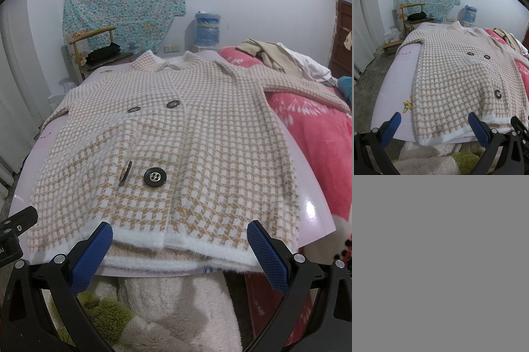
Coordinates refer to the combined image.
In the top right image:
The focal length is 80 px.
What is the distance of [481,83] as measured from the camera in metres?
0.188

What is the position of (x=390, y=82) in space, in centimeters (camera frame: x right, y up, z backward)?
(-15.0, 1.6, -21.4)

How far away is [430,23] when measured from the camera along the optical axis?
51.9 cm

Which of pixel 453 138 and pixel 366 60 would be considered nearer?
pixel 453 138

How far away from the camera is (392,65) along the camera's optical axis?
0.810ft

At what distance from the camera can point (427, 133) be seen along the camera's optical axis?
14.6 centimetres

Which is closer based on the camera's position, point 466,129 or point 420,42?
point 466,129

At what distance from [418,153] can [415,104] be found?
0.395 feet

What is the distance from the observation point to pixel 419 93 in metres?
0.195

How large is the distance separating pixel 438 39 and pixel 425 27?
245mm

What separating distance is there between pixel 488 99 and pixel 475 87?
0.147 ft

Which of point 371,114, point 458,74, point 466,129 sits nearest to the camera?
point 466,129

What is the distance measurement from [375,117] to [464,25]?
1.857 m

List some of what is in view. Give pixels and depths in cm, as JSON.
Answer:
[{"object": "houndstooth coat", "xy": [457, 75], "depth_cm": 21.6}, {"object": "lilac board", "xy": [395, 86], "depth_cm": 20.9}]

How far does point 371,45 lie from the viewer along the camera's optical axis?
0.874 metres

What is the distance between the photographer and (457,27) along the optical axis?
44.0 cm

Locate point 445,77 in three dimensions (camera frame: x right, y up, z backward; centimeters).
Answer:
(1.2, 2.7, -22.1)

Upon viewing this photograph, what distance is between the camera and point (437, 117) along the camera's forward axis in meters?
0.164
